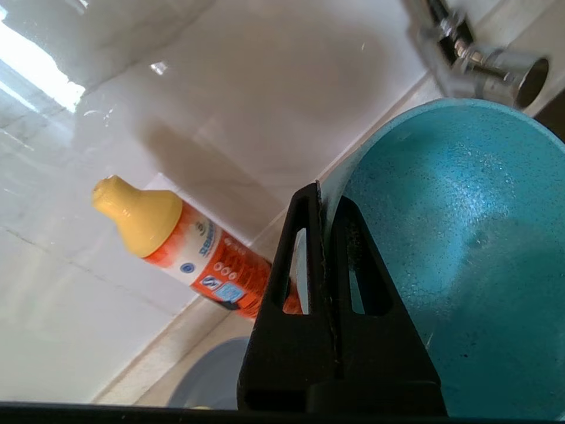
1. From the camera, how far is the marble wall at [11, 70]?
Approx. 12.6in
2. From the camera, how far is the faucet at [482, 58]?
Approx. 13.0in
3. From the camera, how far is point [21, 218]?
Approx. 15.2in
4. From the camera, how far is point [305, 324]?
Approx. 3.3in
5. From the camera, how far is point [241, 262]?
Approx. 13.3in
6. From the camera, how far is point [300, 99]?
Approx. 16.0in
